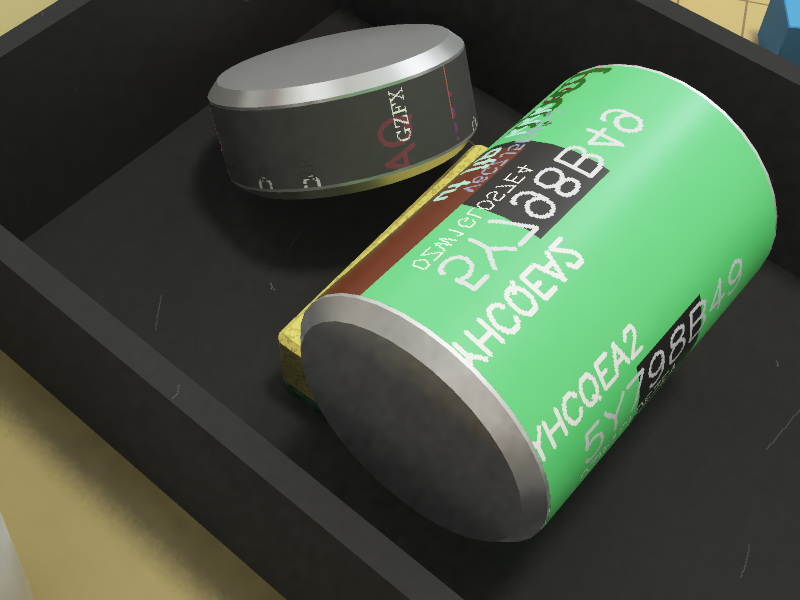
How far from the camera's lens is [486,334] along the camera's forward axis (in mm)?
226

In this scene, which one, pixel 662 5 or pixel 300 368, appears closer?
pixel 300 368

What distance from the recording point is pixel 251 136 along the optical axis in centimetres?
33.2

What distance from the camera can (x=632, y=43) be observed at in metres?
0.353

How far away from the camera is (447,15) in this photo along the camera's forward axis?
0.404 meters

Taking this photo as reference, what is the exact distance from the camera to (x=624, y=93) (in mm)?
272

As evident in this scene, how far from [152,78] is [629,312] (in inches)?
8.17

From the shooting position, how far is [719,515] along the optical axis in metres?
0.318

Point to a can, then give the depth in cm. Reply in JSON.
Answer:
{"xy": [540, 299], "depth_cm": 23.3}

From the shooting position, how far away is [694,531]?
0.315 meters

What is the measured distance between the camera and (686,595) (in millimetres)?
304

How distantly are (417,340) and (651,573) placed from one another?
0.415 feet

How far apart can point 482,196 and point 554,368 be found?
1.83 inches

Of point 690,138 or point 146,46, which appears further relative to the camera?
point 146,46

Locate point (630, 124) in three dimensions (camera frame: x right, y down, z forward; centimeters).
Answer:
(5.6, -4.2, 26.3)

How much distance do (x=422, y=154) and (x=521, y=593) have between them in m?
0.132

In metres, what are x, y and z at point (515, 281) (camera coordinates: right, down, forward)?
(0.025, -0.004, 0.234)

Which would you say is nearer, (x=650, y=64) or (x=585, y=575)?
(x=585, y=575)
